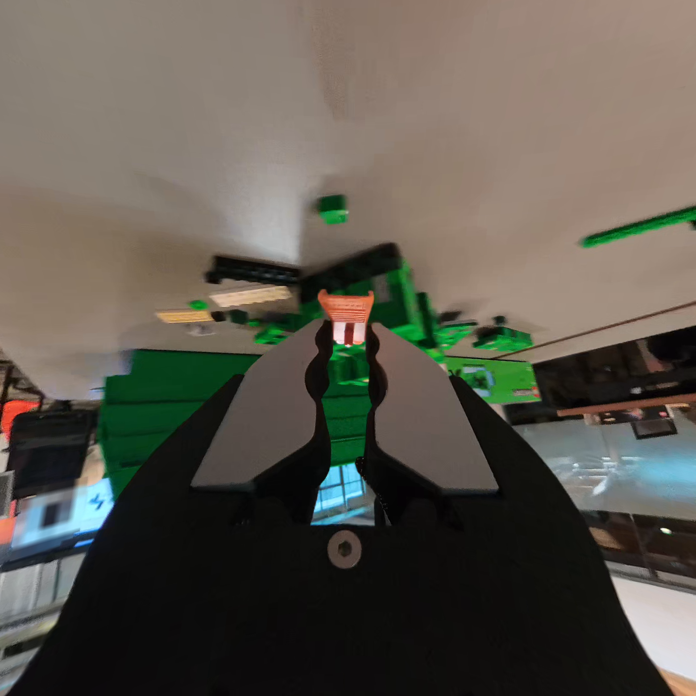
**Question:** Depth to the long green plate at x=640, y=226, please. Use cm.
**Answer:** It's 16.9 centimetres away.

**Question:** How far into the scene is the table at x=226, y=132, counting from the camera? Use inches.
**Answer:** It's 3.8 inches away.

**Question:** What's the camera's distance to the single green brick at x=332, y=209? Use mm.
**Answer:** Close to 123 millimetres.

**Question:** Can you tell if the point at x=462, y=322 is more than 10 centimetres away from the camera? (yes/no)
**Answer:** Yes

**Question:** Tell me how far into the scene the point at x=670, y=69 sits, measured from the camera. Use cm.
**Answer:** Its depth is about 9.3 centimetres.

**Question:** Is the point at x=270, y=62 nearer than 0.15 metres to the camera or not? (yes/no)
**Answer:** Yes

